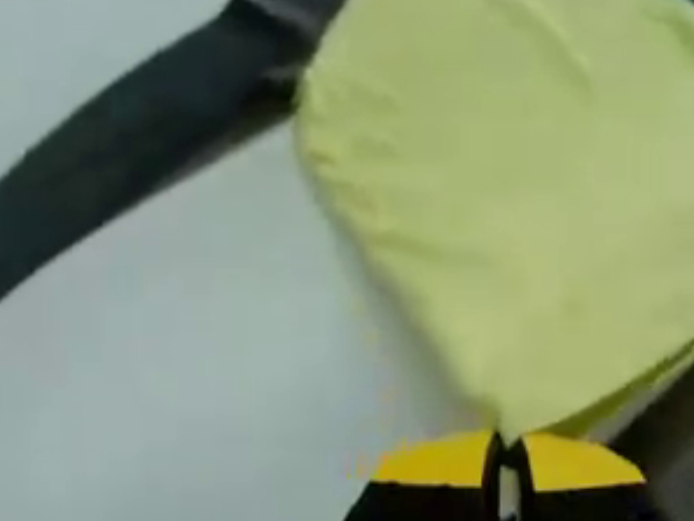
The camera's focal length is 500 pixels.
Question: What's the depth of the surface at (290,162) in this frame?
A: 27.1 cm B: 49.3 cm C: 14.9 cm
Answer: A

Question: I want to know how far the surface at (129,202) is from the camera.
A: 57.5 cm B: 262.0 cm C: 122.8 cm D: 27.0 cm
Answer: D

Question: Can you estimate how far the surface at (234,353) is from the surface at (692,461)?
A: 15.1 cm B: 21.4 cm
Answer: B

